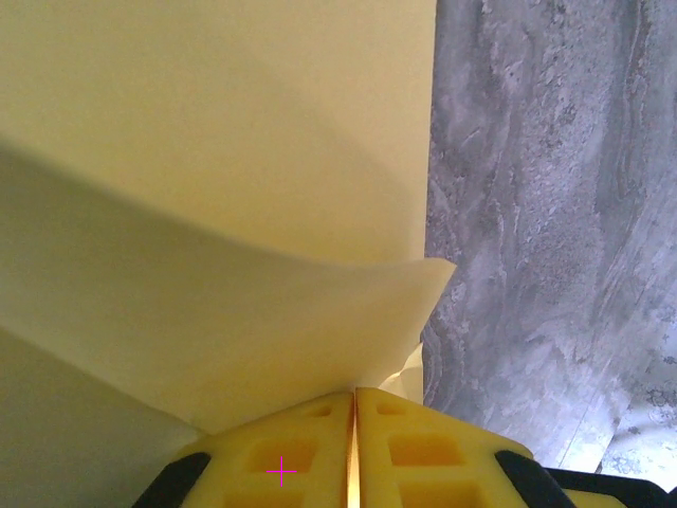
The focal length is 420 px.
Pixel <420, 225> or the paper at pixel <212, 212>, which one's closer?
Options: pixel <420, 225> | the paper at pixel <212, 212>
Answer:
the paper at pixel <212, 212>
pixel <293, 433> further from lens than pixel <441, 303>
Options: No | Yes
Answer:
No
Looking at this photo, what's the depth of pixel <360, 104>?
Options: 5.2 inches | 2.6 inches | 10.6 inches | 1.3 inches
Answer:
2.6 inches
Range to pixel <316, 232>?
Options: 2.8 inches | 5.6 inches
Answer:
2.8 inches
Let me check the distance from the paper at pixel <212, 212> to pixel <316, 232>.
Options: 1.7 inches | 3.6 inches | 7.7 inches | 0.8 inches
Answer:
0.8 inches
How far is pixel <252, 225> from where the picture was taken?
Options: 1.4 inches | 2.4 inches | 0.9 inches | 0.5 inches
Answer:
2.4 inches
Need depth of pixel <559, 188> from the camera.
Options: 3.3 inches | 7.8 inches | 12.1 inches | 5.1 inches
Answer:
5.1 inches
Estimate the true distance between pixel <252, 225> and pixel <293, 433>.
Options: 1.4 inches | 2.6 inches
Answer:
1.4 inches
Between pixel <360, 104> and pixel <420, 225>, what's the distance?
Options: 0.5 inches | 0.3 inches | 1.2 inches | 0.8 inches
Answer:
1.2 inches
